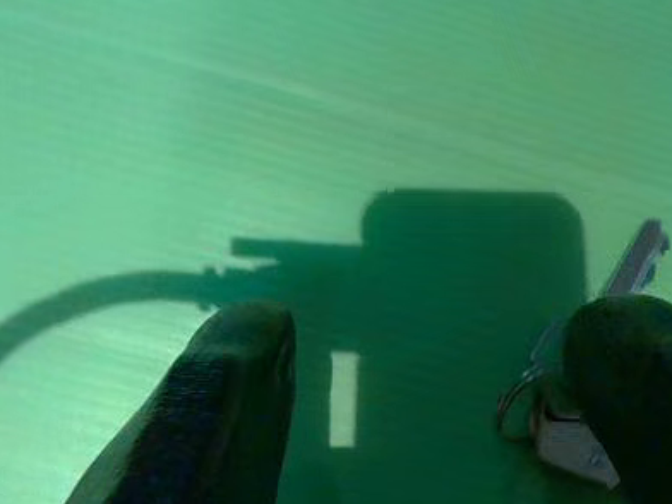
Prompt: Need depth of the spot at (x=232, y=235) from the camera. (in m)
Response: 0.132

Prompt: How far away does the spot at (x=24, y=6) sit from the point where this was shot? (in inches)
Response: 5.6

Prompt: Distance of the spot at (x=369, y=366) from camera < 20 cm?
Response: yep

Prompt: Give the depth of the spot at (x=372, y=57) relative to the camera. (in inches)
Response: 5.6

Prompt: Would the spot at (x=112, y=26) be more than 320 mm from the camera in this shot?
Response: nope

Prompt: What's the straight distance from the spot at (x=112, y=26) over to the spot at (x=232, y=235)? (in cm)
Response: 5.0

